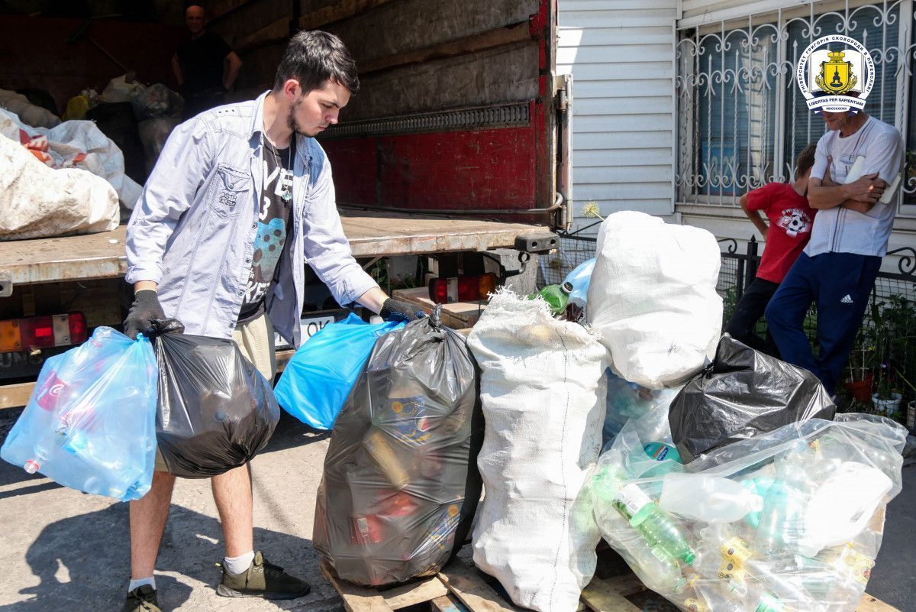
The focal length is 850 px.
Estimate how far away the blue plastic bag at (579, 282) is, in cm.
284.6
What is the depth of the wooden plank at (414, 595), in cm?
249.4
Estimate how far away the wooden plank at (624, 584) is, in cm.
244.7
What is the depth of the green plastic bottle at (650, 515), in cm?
224.2
